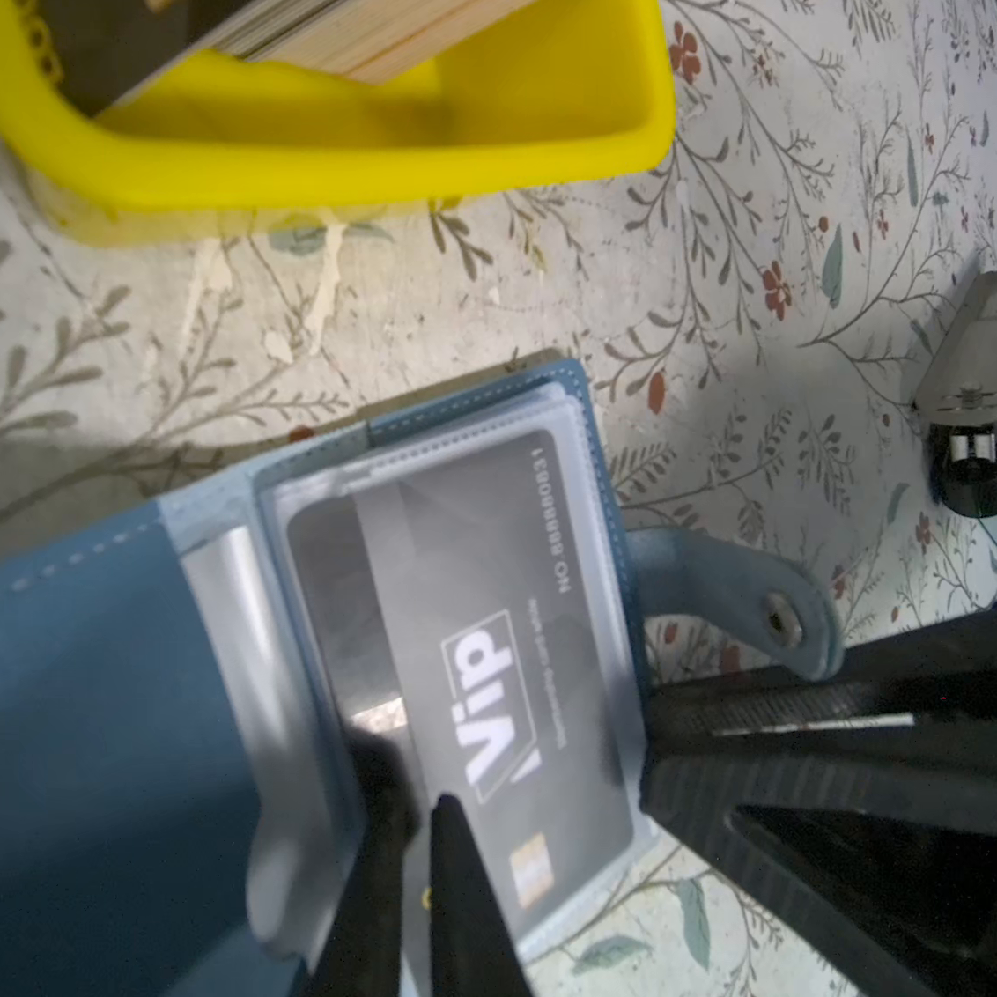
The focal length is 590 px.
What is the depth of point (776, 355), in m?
0.20
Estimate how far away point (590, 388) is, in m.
0.14
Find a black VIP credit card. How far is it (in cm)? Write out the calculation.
Pixel: (440, 583)
Endpoints: (414, 472), (544, 916)
Apparent size = sqrt((544 - 414)^2 + (916 - 472)^2) = 463 px
Actual size ≈ 7.9 cm
Depth = focal length * actual size / apparent size = 590 * 7.9 / 463 = 10.1 cm
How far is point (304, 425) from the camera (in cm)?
10.0
